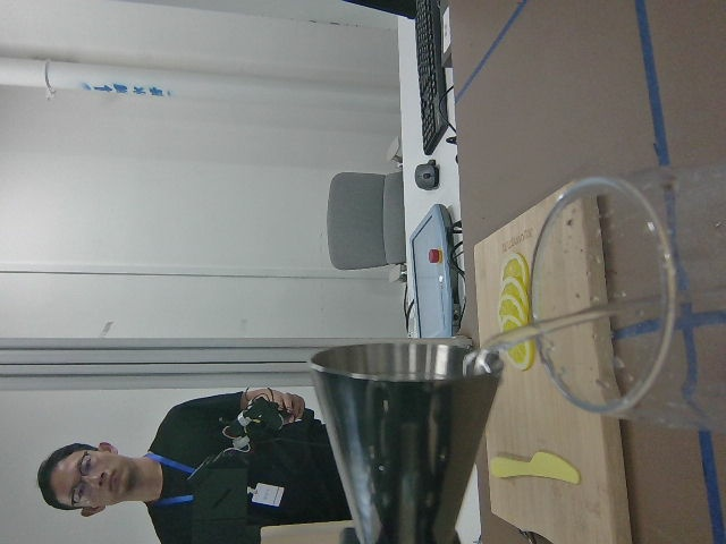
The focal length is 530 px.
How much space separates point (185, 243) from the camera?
8.536 ft

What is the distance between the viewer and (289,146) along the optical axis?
2.807 metres

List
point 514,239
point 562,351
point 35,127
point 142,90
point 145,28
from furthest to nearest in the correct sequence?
point 35,127 > point 142,90 > point 145,28 > point 514,239 > point 562,351

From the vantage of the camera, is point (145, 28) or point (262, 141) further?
point (262, 141)

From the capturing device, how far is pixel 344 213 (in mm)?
2318

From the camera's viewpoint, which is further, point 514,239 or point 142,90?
point 142,90

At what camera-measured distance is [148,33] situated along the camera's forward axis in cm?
226.8

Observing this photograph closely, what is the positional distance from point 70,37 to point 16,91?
56.3 cm

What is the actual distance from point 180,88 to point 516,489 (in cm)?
237.8

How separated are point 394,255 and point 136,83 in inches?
55.09

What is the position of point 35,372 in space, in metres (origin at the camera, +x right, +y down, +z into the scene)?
(-0.390, 0.116, 0.626)

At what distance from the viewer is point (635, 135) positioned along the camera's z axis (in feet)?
1.358

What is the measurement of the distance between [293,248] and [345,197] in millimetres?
505

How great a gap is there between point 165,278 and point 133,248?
20.9 centimetres

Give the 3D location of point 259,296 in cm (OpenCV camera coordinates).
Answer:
(-51.8, 10.6, 261.9)

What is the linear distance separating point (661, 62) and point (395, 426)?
0.368 m

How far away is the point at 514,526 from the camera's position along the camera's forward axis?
600 millimetres

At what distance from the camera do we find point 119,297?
8.188 feet

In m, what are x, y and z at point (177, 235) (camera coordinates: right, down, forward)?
(-0.917, -0.197, 2.603)

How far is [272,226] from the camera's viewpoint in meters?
2.701

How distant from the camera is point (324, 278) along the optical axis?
8.846 feet

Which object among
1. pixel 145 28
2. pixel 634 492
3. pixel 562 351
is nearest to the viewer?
pixel 562 351

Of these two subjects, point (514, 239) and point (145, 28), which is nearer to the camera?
point (514, 239)
